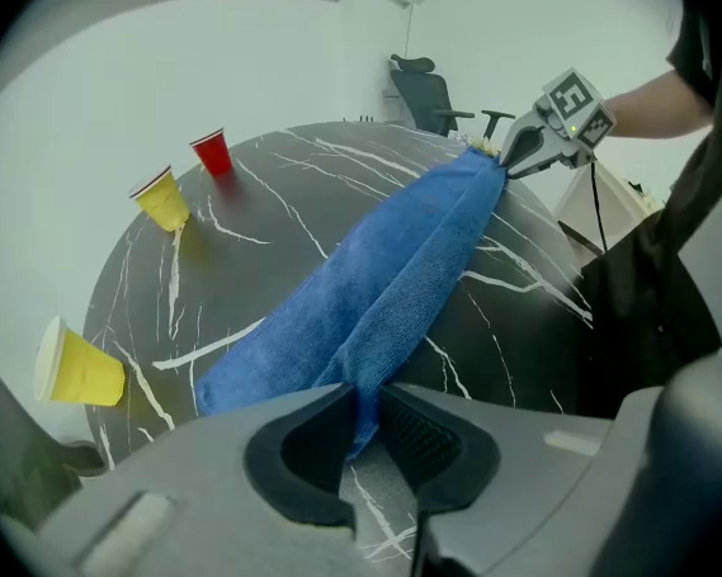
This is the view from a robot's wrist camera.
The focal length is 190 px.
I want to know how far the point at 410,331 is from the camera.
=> Close to 12.6 cm.
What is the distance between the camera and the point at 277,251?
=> About 17.6 cm from the camera.
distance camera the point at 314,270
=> Around 16.1 cm.
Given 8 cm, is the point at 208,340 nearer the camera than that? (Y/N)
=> N
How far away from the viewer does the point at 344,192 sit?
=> Its depth is about 22.9 cm.
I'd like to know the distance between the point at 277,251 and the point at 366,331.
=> The distance is about 11.8 cm.
